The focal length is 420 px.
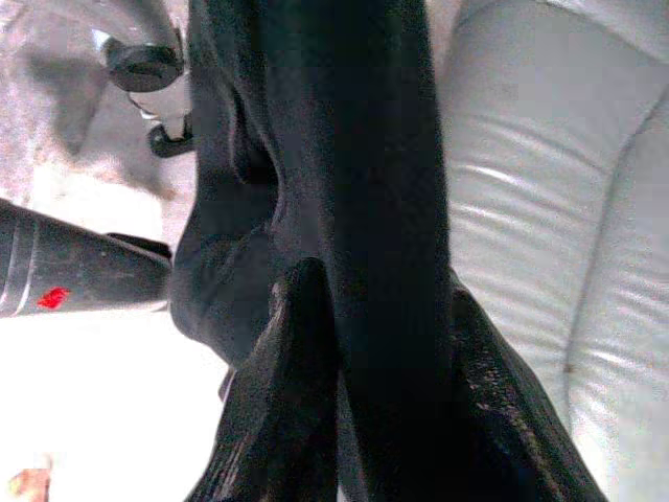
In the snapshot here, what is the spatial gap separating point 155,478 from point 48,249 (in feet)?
2.04

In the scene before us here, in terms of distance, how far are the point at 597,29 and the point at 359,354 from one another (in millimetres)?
584

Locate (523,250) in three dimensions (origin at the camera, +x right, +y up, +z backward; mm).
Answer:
(199, -2, -443)

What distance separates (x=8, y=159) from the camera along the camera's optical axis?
80.9 centimetres

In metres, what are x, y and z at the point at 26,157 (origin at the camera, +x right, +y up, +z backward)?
(-0.607, 0.180, -0.813)

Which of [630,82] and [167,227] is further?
[167,227]

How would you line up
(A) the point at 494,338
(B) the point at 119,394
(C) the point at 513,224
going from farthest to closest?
(B) the point at 119,394, (C) the point at 513,224, (A) the point at 494,338

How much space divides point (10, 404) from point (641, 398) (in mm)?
969

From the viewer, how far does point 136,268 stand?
404 mm

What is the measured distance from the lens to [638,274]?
0.47 m

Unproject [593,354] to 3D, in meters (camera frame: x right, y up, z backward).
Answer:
(0.285, -0.116, -0.459)

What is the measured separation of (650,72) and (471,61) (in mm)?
225

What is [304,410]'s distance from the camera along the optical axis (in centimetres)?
5.7

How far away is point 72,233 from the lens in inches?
13.25

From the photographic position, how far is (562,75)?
18.35 inches

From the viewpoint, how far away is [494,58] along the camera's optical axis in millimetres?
471

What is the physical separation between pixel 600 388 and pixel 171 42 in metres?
0.62

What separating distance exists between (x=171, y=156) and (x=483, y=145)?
1.987 ft

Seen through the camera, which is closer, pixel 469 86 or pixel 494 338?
pixel 494 338

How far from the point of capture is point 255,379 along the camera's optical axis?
0.197ft

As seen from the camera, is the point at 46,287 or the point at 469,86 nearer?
the point at 46,287

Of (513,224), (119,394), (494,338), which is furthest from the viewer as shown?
(119,394)

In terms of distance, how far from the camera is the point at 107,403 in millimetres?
763
